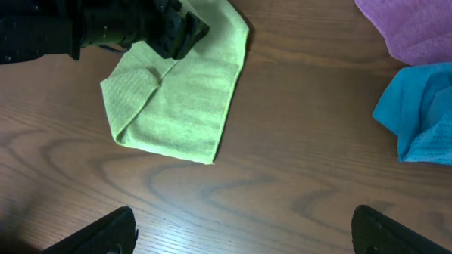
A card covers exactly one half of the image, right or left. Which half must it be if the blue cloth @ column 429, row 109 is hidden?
right

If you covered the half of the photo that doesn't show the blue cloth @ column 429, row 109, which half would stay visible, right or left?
right

